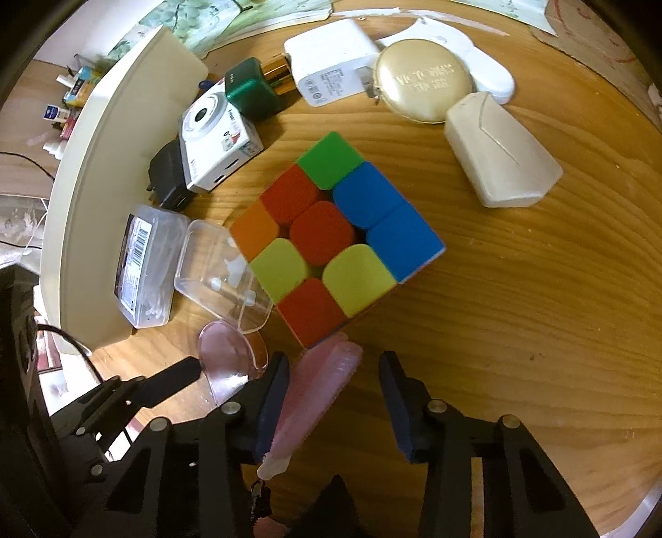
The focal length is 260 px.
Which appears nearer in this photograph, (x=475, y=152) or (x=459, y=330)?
(x=475, y=152)

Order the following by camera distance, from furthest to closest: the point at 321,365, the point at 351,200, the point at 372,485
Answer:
the point at 372,485 → the point at 321,365 → the point at 351,200

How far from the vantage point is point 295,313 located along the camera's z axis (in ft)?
0.263

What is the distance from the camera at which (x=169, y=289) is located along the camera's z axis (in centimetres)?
16.4

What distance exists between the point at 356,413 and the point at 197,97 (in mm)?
296

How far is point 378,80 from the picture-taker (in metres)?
0.096

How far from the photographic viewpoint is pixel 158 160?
147 millimetres

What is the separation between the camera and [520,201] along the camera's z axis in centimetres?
9.0

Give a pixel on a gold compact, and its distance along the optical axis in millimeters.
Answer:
(426,83), 90 millimeters

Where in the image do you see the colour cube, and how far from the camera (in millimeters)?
(331, 244), 76 millimeters

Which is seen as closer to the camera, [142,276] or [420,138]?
[420,138]

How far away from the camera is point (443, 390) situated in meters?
0.118

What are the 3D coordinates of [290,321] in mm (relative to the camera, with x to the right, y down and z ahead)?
(-14, 9, 81)

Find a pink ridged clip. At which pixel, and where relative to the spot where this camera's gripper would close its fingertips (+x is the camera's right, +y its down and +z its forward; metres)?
(320, 387), offset (-0.007, 0.006, -0.019)

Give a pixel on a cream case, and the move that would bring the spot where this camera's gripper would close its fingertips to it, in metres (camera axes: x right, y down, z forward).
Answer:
(501, 169), offset (0.072, -0.090, -0.044)

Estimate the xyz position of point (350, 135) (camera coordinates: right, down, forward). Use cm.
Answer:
(0.9, -9.0, 12.7)

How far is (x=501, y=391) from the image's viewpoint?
0.355ft

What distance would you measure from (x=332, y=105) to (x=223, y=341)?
0.159 meters

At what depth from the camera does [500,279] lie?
0.108 meters

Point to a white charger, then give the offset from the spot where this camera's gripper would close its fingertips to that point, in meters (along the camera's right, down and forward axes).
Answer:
(331,74), offset (-0.003, -0.159, -0.025)

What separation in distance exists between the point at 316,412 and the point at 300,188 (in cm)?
9.9

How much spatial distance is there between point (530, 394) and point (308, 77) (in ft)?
0.704
